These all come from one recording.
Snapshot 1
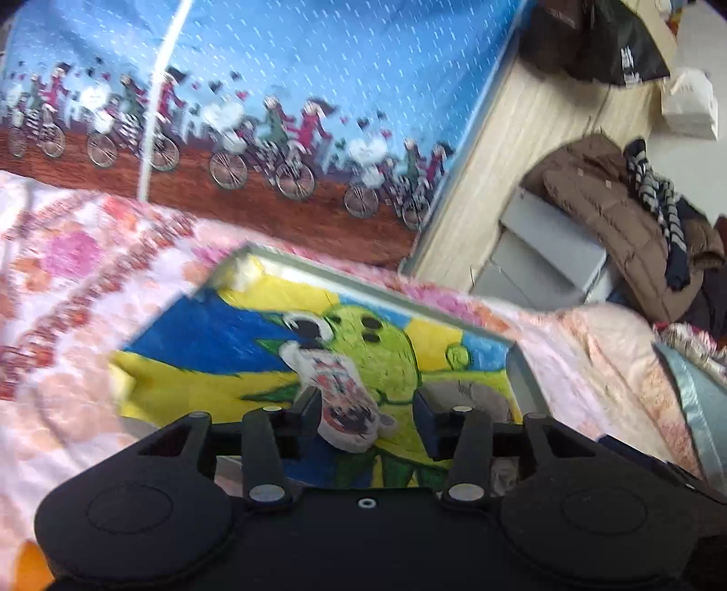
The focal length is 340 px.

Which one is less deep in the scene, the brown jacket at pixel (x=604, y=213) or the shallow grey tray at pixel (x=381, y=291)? shallow grey tray
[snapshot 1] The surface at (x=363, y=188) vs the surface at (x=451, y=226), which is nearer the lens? surface at (x=363, y=188)
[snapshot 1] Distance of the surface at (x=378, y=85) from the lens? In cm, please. 68.1
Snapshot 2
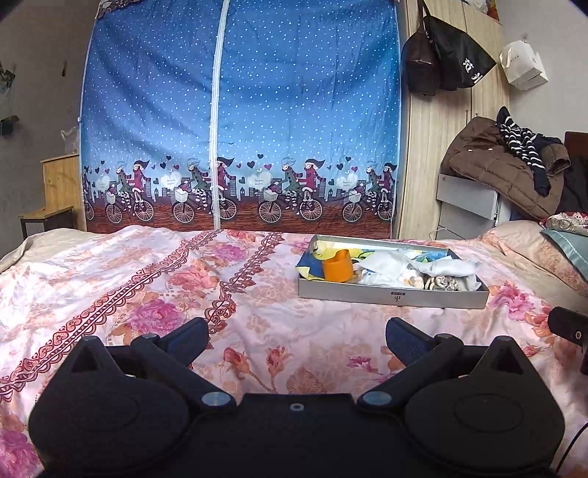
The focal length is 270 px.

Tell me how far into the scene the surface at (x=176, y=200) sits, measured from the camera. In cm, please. 104.5
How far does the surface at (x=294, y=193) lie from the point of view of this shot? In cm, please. 110.0
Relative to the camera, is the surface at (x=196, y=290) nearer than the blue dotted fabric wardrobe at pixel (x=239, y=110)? Yes.
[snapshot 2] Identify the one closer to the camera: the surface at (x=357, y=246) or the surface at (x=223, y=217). surface at (x=357, y=246)
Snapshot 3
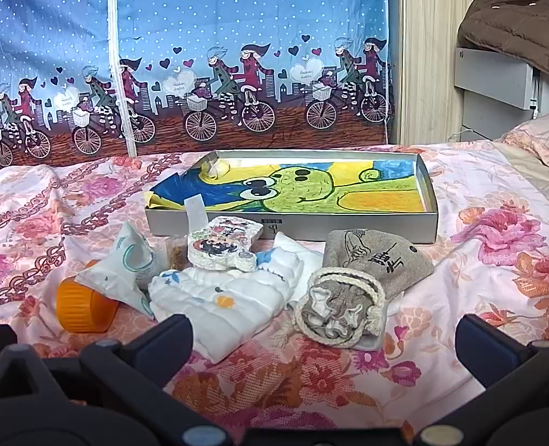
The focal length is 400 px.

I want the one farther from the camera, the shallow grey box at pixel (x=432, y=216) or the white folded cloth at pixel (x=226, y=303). shallow grey box
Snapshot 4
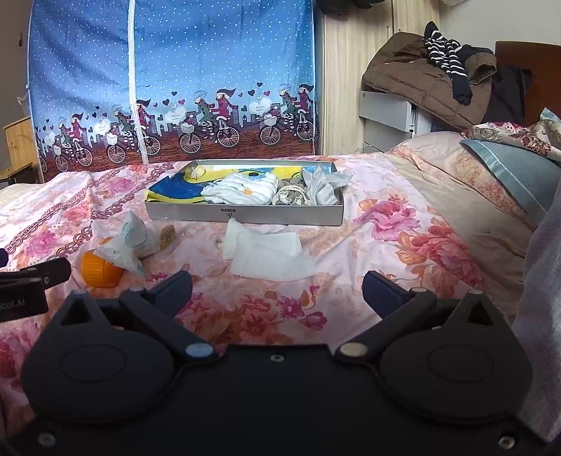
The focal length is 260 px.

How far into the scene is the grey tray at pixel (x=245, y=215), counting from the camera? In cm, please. 40.5
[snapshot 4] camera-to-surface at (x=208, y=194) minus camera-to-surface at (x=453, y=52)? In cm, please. -24.9
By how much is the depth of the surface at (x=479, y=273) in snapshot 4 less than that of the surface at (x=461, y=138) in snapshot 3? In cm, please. 91.9
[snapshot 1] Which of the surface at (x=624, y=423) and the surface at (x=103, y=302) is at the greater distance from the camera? surface at (x=624, y=423)
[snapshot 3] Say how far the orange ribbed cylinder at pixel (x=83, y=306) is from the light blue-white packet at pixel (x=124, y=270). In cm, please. 4.8
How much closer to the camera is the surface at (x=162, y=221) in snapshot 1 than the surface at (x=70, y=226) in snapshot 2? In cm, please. 75.9
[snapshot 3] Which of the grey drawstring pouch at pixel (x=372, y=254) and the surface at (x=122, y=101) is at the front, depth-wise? grey drawstring pouch at pixel (x=372, y=254)
